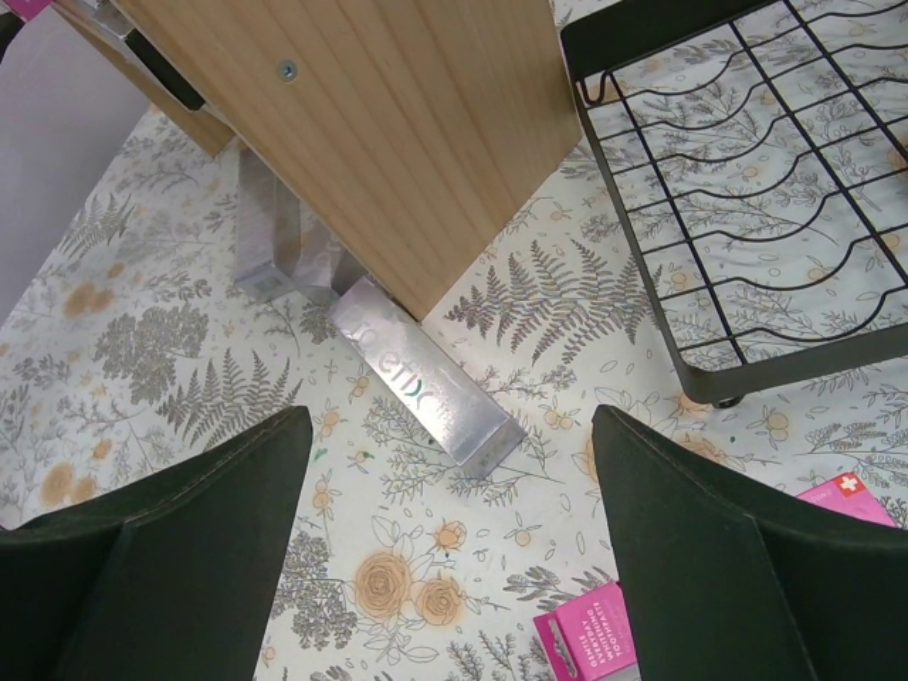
**Question:** Is the silver toothpaste box at column 451, row 407 thinner than 3 cm in width?
**Answer:** No

**Question:** Across the image, toward the pink box at column 843, row 495, which way does the silver toothpaste box at column 451, row 407 need to go? Left or right?
**Answer:** Right

